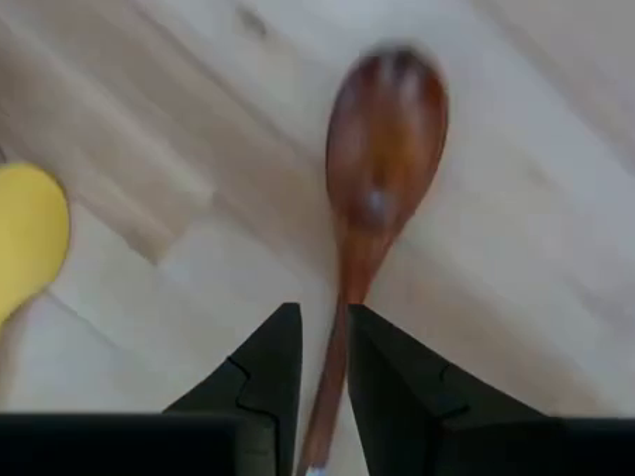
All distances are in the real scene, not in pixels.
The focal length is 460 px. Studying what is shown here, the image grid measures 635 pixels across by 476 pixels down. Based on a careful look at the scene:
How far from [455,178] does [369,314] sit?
0.103 m

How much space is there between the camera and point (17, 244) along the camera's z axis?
0.179 metres

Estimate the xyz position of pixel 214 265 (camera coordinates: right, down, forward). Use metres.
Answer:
(-0.044, 0.012, 0.192)

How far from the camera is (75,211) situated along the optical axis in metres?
0.189

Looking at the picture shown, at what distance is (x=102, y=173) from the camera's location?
7.26 inches

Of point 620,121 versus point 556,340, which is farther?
point 556,340

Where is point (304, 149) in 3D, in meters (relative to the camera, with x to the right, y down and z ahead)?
(-0.005, -0.034, 0.179)

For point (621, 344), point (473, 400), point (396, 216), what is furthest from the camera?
point (621, 344)

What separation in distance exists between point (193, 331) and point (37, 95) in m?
0.118

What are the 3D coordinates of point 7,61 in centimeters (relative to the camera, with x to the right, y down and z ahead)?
(-12.5, -7.1, 17.4)

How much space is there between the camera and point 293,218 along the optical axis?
186 mm

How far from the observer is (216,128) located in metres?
0.178

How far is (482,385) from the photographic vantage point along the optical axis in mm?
66

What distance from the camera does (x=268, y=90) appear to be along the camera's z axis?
0.174 m

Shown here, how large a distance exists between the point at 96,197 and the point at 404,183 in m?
0.126

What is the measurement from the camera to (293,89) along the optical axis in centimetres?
17.3

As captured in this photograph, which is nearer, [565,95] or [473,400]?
[473,400]

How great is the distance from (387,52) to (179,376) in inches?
6.38

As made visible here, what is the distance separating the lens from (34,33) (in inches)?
6.74

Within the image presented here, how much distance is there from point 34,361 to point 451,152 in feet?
0.685

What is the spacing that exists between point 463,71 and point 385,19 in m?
0.034

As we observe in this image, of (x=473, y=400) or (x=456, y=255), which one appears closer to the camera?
(x=473, y=400)

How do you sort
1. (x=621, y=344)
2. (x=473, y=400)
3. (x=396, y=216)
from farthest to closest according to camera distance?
(x=621, y=344), (x=396, y=216), (x=473, y=400)
